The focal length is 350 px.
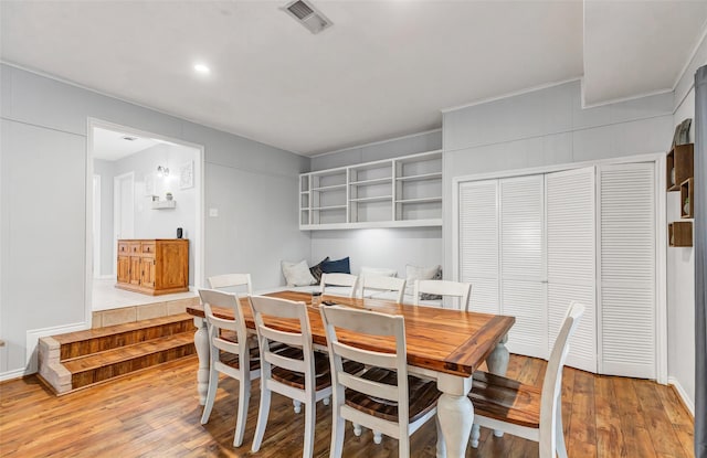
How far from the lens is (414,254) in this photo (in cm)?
513

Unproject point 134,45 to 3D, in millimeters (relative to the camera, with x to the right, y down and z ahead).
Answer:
(-1727, -1444, 2760)

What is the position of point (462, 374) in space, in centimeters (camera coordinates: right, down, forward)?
(44, 59, 141)

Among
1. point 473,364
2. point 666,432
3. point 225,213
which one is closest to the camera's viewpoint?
point 473,364

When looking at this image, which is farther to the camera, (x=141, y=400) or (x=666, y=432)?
(x=141, y=400)

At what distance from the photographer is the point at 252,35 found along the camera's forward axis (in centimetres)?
263

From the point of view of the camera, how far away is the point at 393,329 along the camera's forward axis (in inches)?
58.2

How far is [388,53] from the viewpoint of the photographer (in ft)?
9.50

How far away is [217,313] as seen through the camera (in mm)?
2459

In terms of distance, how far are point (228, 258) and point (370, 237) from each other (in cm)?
217

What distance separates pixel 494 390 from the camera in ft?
5.96

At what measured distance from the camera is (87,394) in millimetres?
2863

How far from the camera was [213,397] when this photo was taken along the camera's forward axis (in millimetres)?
2383

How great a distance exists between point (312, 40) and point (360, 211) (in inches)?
130

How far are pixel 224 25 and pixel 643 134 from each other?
359cm

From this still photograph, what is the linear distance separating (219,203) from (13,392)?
2782 mm

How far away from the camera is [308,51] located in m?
2.85

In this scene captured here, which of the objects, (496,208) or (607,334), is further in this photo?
(496,208)

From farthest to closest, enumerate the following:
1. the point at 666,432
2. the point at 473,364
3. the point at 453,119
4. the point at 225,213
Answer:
the point at 225,213 → the point at 453,119 → the point at 666,432 → the point at 473,364

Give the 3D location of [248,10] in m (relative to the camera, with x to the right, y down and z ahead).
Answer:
(-0.70, -1.46, 2.34)

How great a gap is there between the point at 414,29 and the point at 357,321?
2.16 meters

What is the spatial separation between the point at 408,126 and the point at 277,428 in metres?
3.87
